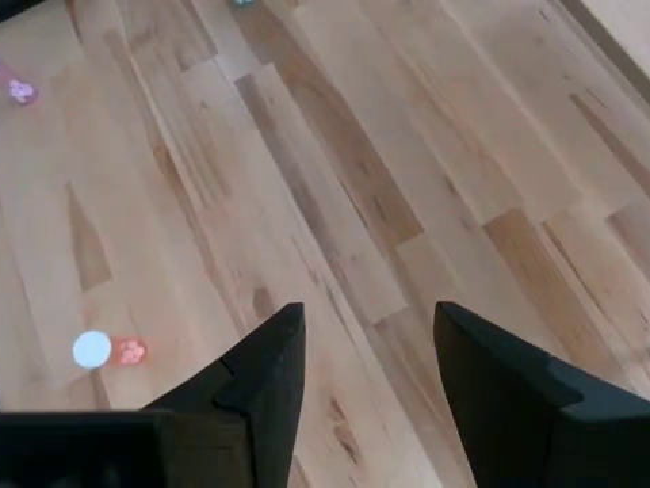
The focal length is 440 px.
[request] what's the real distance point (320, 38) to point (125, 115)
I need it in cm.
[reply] Roughly 21.3 cm
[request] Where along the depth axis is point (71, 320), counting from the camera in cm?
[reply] Roughly 39.6 cm
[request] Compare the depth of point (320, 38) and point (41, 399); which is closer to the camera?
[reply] Point (41, 399)
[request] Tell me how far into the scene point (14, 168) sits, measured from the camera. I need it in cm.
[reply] Roughly 44.8 cm
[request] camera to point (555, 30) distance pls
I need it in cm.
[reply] Roughly 40.7 cm
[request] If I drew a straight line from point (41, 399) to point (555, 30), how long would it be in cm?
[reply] Roughly 57.5 cm
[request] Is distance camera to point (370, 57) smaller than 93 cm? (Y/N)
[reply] Y
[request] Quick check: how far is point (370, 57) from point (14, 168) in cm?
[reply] Roughly 37.6 cm
